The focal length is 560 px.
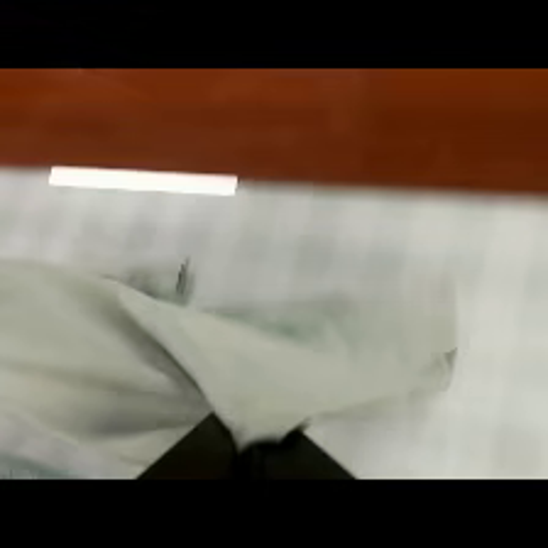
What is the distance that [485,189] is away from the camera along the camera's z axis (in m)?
0.59

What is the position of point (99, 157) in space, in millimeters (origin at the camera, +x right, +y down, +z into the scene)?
(-180, -191, 729)

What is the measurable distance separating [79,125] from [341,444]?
0.48m

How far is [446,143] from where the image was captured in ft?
1.85

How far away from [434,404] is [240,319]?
0.22 m

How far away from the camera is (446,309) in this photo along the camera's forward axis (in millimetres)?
557

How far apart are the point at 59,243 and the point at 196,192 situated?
0.20m

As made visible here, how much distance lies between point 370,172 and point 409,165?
0.147 feet

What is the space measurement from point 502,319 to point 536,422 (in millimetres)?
98

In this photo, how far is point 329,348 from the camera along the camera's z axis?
57.6 centimetres

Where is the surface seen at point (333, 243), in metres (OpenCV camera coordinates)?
(0.105, -0.067, 0.615)

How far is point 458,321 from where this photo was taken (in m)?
0.55

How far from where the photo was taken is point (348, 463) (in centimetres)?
53.9

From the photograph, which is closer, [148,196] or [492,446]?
[492,446]

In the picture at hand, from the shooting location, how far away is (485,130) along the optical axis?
542 mm

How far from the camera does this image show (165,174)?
0.72m

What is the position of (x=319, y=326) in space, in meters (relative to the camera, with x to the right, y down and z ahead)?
(0.085, 0.023, 0.588)

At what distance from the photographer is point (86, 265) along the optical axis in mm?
716
